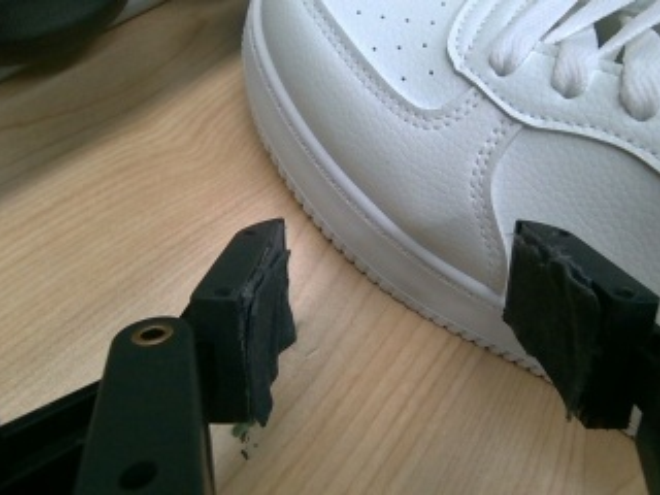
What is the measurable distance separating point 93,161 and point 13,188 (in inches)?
0.96

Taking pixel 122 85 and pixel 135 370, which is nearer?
pixel 135 370

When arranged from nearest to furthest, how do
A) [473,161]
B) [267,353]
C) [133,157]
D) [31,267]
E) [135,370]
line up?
[135,370] < [267,353] < [473,161] < [31,267] < [133,157]

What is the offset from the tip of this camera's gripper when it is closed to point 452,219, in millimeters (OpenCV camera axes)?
(17, -9, 8)

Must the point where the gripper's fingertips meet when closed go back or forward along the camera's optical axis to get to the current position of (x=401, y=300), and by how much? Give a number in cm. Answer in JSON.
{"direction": "forward", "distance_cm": 3.8}

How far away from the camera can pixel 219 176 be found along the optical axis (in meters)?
0.160

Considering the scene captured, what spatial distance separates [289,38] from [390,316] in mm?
92

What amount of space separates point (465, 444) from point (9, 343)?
0.134 metres

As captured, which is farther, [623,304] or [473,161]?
[473,161]

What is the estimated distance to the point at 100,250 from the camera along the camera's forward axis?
0.467 ft

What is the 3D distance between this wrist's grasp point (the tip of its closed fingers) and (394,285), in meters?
0.036

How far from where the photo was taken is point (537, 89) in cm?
10.4

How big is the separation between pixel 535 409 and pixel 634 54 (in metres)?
0.106

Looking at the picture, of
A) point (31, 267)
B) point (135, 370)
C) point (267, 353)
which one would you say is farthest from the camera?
point (31, 267)

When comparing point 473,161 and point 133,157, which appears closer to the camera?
point 473,161

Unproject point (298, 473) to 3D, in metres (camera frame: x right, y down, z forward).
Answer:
(-0.009, 0.062, 0.124)

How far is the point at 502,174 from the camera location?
111 millimetres

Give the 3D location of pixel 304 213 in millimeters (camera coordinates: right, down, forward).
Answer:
(-9, -12, 159)

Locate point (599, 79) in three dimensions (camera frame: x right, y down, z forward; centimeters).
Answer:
(6.2, -3.9, 9.9)

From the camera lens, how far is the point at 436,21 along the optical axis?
4.74 inches

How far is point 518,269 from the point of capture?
0.302 feet

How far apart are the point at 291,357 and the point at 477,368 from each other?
0.200 feet

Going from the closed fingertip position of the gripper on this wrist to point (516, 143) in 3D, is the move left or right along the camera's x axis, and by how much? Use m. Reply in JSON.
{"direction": "right", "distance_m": 0.030}

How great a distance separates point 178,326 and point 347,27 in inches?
3.81

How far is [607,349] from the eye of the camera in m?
0.069

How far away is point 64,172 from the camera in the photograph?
5.97 inches

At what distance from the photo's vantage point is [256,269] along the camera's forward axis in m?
0.084
